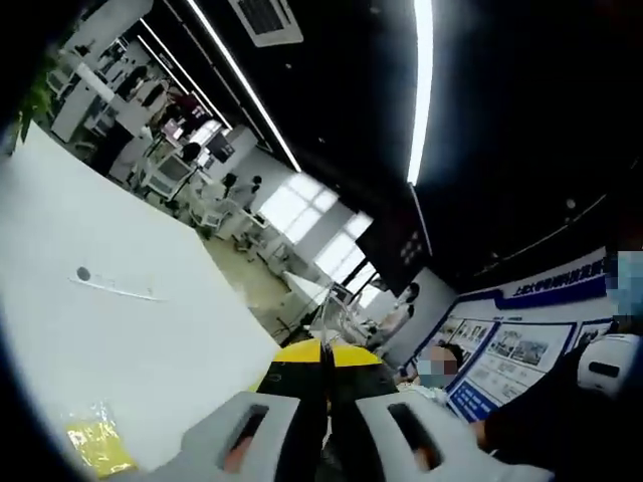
Is point (433, 282) farther from the camera than point (170, 368)?
1: No
2: Yes
2
Give me the range from the camera to point (413, 118).
1: 5.7 metres
2: 0.8 metres
3: 3.0 metres
4: 1.5 metres
4
Check whether the distance from the camera to point (420, 97) is below 2 metres.
1: Yes
2: No
1
